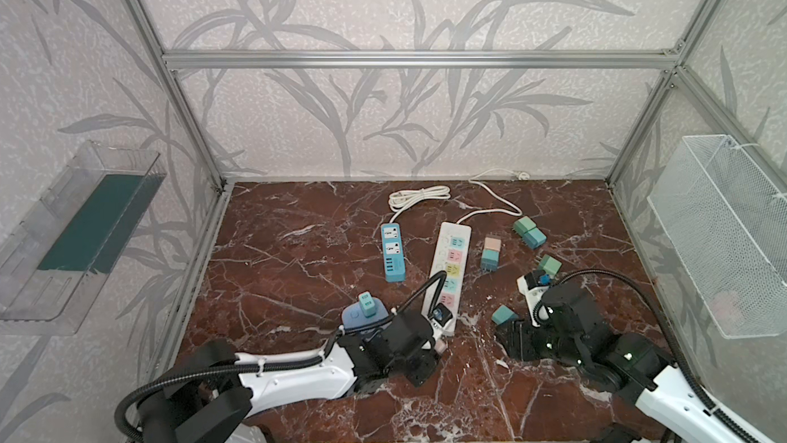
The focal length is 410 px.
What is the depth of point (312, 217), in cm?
116.5
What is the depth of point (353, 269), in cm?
105.0
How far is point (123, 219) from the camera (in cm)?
67.1
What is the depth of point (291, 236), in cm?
112.1
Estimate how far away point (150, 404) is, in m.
0.456
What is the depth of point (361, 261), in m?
1.072
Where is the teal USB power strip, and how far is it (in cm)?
(391, 234), 108.9 cm
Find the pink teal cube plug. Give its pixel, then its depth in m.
(490, 259), 1.046 m
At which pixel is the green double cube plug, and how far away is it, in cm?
(533, 238), 108.2 cm
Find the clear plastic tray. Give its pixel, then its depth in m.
(99, 204), 0.748 m
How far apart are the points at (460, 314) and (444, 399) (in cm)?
19.9
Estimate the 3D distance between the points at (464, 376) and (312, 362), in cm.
44.2
